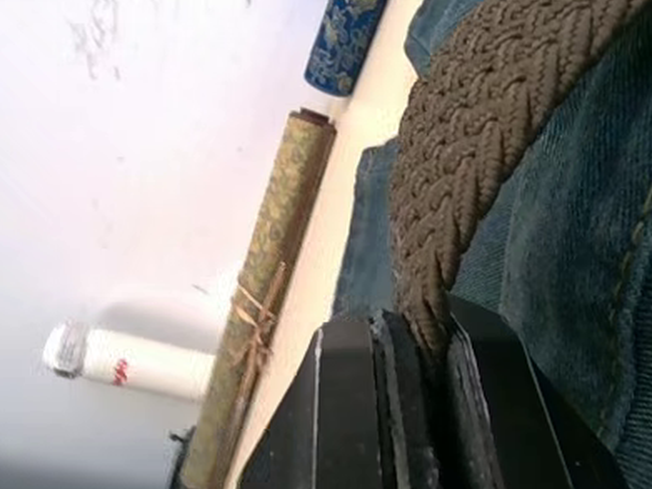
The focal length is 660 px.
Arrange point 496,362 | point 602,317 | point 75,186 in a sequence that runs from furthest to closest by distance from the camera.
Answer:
point 75,186, point 602,317, point 496,362

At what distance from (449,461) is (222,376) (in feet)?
1.99

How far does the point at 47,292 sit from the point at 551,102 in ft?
2.69

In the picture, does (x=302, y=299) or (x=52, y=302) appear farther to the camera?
(x=52, y=302)

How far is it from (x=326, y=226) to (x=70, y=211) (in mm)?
360

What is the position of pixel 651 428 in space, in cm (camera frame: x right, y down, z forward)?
(4.8, 2.7, 9.1)

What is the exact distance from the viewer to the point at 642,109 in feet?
0.31

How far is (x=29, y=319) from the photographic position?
823 mm

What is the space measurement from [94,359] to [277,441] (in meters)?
0.77

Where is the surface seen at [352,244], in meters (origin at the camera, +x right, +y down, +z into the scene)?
(0.016, 0.000, 0.403)

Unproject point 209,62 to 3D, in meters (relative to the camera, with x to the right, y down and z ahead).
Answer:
(-0.113, -0.177, 0.664)

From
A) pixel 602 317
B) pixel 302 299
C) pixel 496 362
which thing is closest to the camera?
pixel 496 362

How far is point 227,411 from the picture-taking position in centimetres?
65.1

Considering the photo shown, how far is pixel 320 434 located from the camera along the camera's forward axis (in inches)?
2.43

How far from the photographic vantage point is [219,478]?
66.7 cm

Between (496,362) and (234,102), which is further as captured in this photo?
(234,102)

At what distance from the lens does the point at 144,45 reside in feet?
2.15

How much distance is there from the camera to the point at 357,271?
0.38 m

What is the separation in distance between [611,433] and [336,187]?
455 millimetres

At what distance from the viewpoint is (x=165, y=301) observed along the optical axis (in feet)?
2.70

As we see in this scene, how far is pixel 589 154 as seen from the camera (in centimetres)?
10.7

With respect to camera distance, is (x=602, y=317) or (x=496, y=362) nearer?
(x=496, y=362)
